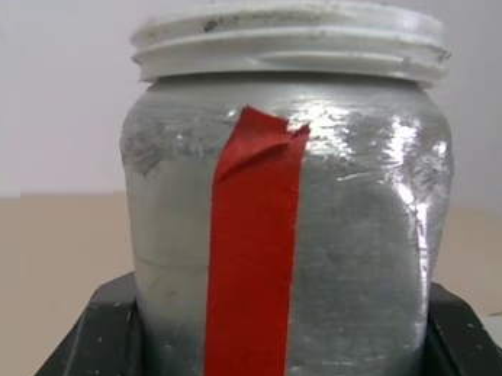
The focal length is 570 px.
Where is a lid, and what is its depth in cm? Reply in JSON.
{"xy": [274, 35], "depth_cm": 6.1}
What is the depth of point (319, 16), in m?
0.061
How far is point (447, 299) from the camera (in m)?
0.078
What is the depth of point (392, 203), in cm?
6.3
